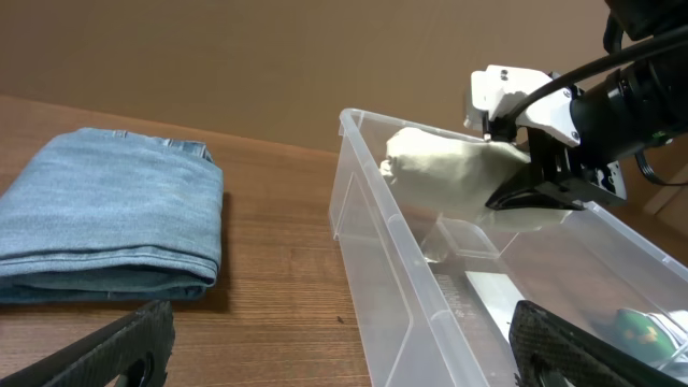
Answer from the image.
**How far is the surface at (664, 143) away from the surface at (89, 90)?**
The estimated distance from the surface at (89, 90) to the surface at (664, 143) is 65.9 centimeters.

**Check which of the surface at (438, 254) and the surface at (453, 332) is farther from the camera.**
Comparing how far the surface at (438, 254) and the surface at (453, 332) are from the camera, the farther is the surface at (438, 254).

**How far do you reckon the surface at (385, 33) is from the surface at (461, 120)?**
Measured point to point, the surface at (385, 33) and the surface at (461, 120) are 21.7 centimeters apart.

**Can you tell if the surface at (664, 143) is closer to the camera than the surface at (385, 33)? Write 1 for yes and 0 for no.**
1

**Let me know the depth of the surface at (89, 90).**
From where the picture was taken, the surface at (89, 90) is about 50.6 centimeters away.

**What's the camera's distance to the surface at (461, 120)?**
By my estimate, the surface at (461, 120) is 63.7 centimeters from the camera.

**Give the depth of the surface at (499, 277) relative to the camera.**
Relative to the camera, the surface at (499, 277) sits at a depth of 43.4 centimeters.

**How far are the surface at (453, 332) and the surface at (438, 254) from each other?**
The 3D distance between the surface at (453, 332) and the surface at (438, 254) comes to 30.2 centimeters.

